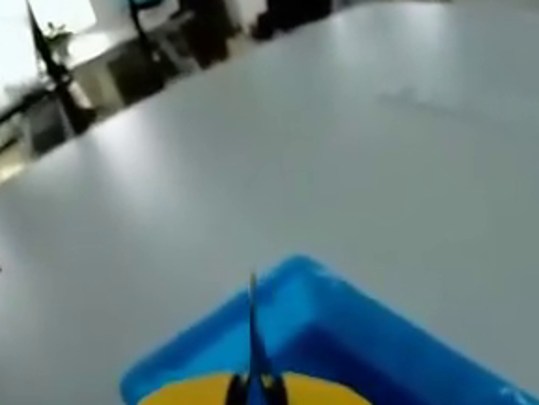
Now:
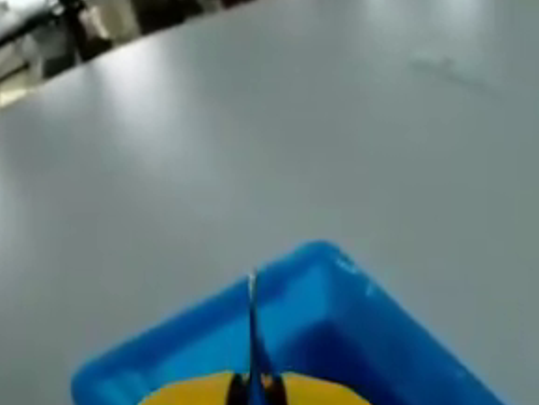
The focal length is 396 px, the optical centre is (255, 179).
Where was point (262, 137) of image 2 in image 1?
[249, 179]
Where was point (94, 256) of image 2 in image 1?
[117, 295]
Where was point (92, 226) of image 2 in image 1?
[111, 271]
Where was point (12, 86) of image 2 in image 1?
[9, 162]
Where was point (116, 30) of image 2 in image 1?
[98, 99]
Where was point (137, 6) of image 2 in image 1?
[115, 73]
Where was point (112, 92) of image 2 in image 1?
[108, 155]
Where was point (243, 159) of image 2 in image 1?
[235, 199]
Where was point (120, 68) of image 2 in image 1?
[112, 134]
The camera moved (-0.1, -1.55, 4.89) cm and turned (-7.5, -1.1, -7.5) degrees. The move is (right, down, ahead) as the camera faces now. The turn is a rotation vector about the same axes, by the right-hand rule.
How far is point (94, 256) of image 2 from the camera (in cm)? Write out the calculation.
Same point in image 1: (117, 295)
Lens distortion: too large to triangulate
Depth ≈ 25.9 cm
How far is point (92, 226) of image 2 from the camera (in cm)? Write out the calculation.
Same point in image 1: (111, 271)
Lens distortion: too large to triangulate
Depth ≈ 28.5 cm
